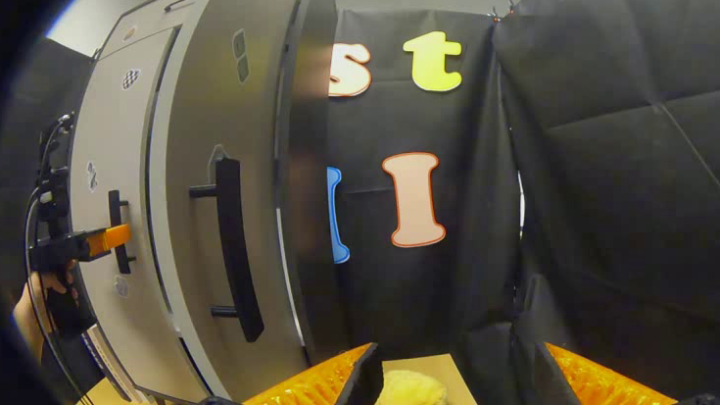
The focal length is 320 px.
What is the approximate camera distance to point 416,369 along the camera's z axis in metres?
0.710

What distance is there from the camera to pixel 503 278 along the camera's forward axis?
0.788 meters

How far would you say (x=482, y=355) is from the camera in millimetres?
785

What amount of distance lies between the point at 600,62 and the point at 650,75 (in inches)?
5.13

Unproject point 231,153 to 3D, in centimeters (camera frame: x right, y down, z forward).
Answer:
(-11.7, -4.8, 26.4)

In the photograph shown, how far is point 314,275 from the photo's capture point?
496mm

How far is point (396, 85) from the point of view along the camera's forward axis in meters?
0.864

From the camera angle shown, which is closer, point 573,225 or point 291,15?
point 291,15

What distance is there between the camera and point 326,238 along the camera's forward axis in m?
0.640

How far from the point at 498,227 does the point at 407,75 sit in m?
0.570

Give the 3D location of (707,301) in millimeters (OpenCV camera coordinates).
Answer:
(464, 159, 211)

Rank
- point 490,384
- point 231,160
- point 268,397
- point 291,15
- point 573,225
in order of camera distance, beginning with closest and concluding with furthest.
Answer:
1. point 268,397
2. point 231,160
3. point 291,15
4. point 573,225
5. point 490,384

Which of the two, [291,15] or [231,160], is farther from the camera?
[291,15]

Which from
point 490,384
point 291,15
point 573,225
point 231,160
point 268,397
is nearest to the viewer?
point 268,397

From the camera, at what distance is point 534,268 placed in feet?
2.375

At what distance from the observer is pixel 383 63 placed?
0.871 metres

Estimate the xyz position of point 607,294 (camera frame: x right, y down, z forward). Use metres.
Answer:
(0.454, 0.201, 0.435)

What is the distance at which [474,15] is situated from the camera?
0.884m

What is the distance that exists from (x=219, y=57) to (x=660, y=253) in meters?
0.614

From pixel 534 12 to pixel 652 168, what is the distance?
23.55 inches

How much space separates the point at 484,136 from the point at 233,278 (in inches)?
32.65

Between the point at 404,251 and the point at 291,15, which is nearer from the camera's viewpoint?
the point at 291,15

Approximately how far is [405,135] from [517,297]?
2.012 feet
